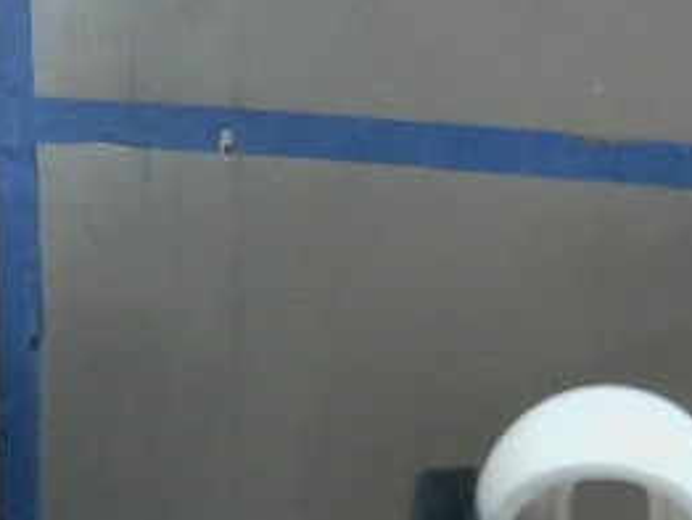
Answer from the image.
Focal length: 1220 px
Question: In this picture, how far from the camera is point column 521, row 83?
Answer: 25.8 centimetres

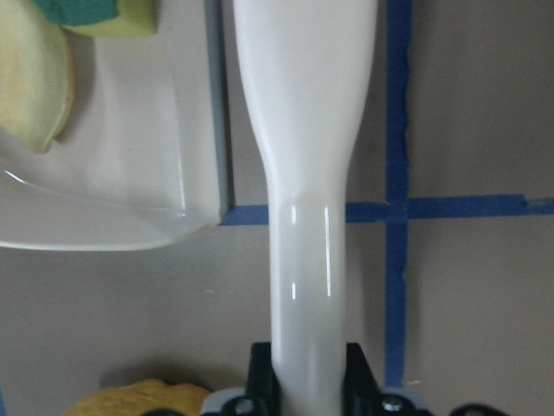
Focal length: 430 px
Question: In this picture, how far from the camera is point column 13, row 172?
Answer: 22.3 centimetres

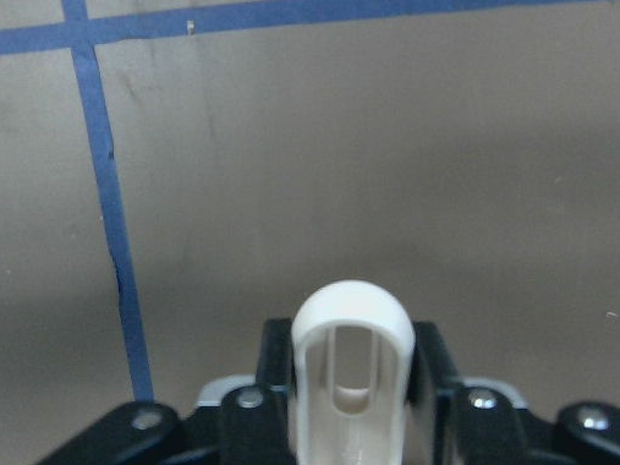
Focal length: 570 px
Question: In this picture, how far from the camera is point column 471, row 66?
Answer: 21.7 centimetres

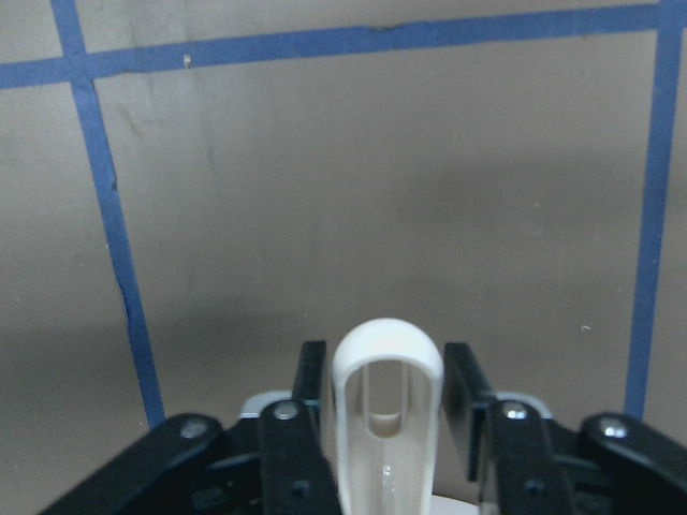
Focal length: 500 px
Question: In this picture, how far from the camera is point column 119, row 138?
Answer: 21.2 centimetres

